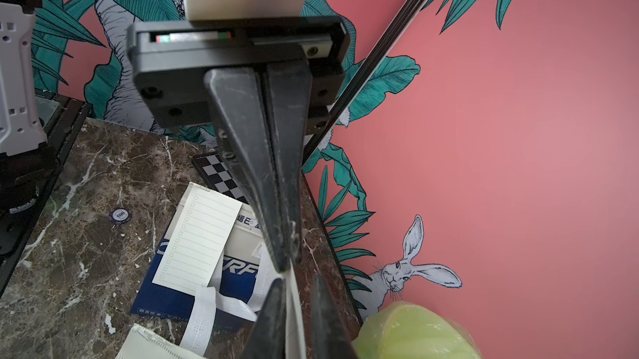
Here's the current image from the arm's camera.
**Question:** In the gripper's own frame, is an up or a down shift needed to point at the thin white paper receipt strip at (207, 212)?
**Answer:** down

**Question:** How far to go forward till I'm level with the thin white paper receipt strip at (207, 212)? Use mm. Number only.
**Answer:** 197

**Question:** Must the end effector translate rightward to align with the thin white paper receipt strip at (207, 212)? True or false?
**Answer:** False

